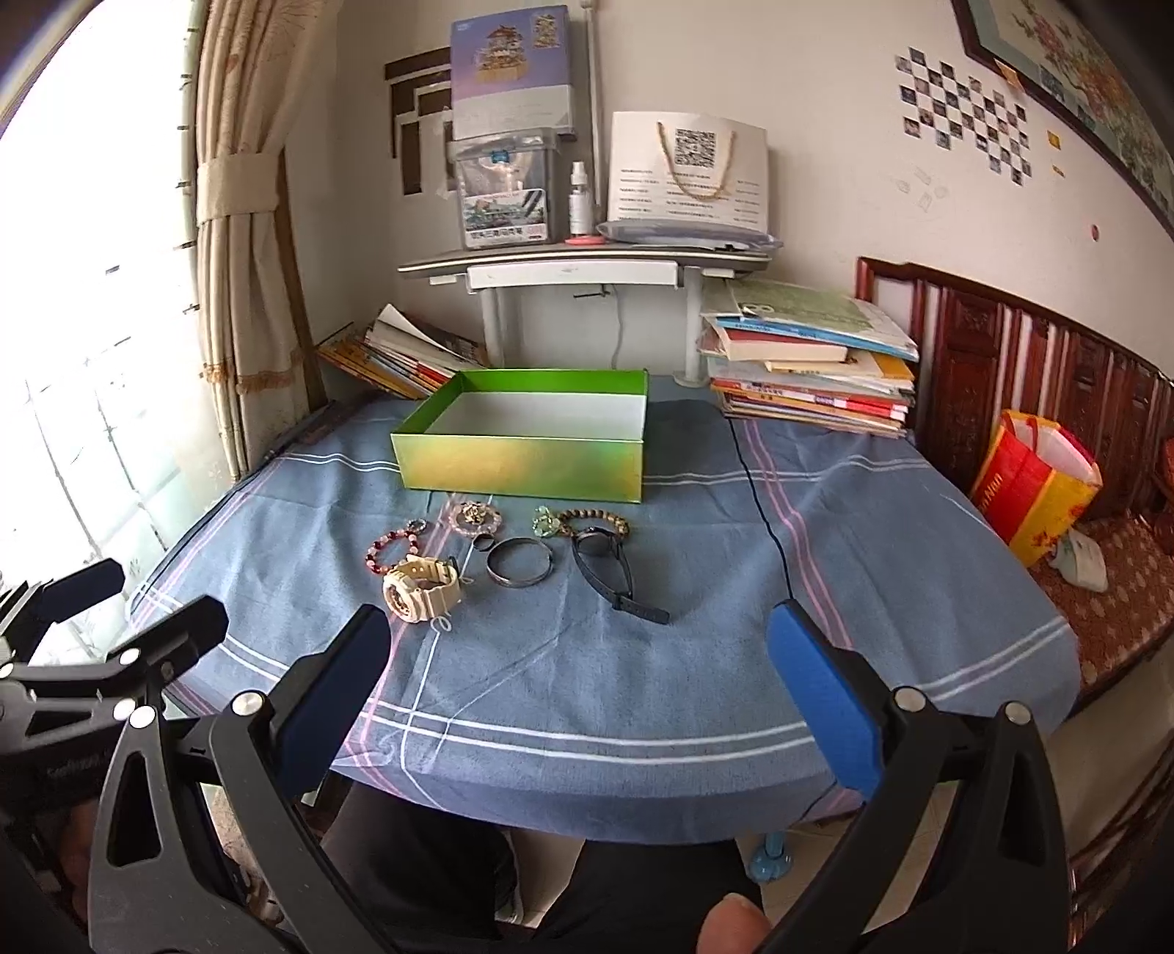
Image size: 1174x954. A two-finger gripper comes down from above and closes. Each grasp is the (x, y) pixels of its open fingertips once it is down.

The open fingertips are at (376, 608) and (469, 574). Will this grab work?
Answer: Yes

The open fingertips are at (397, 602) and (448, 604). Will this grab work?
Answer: No

